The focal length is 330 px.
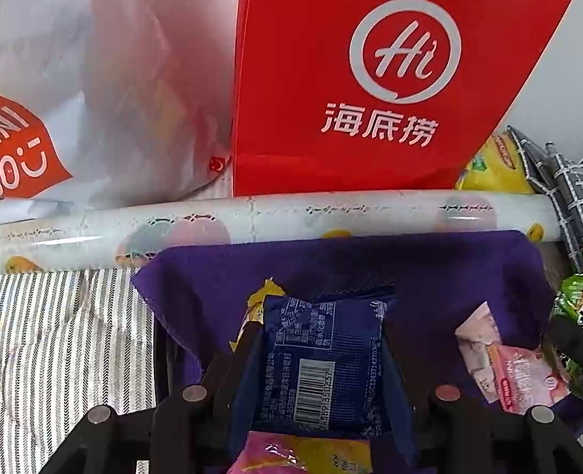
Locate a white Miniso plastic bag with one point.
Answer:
(15,90)

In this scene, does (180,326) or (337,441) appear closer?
(337,441)

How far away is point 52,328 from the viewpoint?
0.191 meters

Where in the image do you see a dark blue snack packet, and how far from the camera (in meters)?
[325,358], 0.104 meters

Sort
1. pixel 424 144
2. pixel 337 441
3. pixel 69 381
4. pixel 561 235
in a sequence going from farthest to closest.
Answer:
pixel 561 235 → pixel 424 144 → pixel 69 381 → pixel 337 441

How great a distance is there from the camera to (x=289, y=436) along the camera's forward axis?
11.6 cm

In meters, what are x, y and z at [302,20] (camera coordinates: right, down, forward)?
(0.004, -0.133, 0.169)

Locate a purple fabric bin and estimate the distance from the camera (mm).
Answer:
(432, 266), 260 mm

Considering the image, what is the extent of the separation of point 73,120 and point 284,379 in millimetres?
177

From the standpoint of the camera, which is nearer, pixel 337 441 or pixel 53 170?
pixel 337 441

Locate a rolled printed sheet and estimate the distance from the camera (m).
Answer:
(272, 218), 0.225 m

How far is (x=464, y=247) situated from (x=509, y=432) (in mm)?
232

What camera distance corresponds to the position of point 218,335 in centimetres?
20.6

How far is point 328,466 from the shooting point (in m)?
0.110

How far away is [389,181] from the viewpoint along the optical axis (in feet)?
0.937

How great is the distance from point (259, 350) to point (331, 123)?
0.614ft

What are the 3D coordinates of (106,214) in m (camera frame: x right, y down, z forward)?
(-0.131, -0.016, 0.206)

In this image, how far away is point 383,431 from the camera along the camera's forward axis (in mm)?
92

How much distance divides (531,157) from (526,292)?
0.703ft

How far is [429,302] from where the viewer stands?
24.5cm

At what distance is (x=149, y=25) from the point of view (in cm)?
18.0
